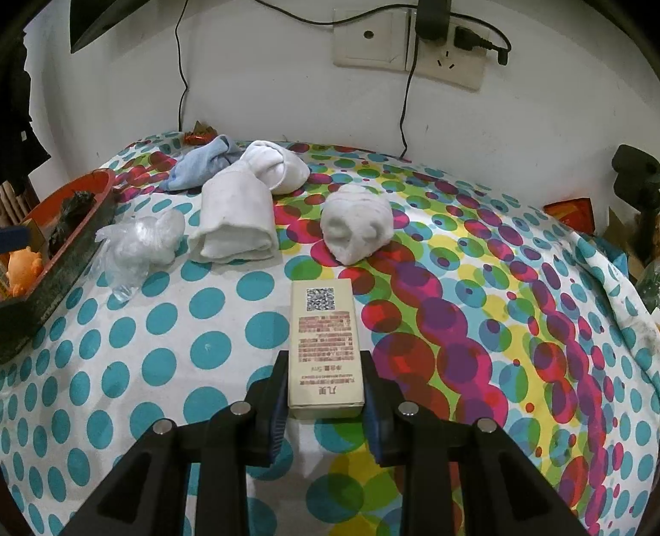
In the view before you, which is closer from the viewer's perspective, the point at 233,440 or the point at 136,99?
the point at 233,440

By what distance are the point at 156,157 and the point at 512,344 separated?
48.2cm

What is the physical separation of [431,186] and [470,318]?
0.17m

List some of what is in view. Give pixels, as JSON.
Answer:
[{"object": "orange toy", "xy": [26, 267]}]

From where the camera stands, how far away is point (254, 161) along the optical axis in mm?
210

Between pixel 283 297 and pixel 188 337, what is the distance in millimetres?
62

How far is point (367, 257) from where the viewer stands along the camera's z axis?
181 millimetres

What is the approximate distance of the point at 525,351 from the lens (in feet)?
0.42

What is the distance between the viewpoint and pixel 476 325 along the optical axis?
0.14m

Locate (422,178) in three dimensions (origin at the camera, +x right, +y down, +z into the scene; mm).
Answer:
(104, -103, 274)

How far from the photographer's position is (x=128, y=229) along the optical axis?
14.5 cm

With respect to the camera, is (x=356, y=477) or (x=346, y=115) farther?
(x=346, y=115)

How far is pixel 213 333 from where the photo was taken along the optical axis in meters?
0.14

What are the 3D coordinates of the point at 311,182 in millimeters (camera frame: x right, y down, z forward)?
(-18, -86, 253)

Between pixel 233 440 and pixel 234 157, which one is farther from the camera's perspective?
pixel 234 157

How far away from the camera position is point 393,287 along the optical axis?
0.16 meters

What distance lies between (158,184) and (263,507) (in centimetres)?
34.6

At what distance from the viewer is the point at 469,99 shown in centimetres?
22.0
